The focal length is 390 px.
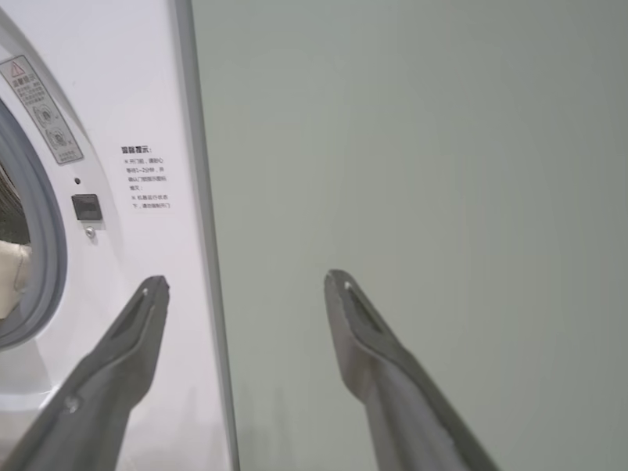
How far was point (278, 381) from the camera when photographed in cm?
33.5

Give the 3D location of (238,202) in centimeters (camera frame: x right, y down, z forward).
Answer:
(-5.3, -2.3, 26.1)

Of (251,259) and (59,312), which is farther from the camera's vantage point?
(59,312)

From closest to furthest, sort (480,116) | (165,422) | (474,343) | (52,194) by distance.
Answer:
(480,116), (52,194), (474,343), (165,422)

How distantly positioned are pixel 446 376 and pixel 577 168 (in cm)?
18.1

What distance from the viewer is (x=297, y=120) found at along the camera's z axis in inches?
9.39

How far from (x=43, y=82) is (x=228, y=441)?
36.1cm

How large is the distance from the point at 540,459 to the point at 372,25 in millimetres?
400

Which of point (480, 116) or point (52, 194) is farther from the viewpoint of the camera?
point (52, 194)

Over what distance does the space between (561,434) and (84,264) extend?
0.443 m

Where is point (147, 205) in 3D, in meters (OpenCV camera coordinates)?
(-0.119, -0.022, 0.260)

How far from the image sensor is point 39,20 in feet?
0.672

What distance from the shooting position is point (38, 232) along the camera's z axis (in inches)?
11.31

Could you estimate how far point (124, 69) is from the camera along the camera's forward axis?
219mm

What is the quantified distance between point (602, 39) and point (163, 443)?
47.7cm

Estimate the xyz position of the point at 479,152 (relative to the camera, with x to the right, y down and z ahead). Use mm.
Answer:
(99, -51, 252)

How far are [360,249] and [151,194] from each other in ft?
0.503

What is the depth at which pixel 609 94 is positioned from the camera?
24.1 centimetres

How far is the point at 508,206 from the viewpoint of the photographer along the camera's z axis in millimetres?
268

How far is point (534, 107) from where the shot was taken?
0.794 feet

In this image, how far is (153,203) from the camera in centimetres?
25.9

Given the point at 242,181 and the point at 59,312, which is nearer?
the point at 242,181

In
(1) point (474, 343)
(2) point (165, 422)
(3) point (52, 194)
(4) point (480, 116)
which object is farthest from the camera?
(2) point (165, 422)
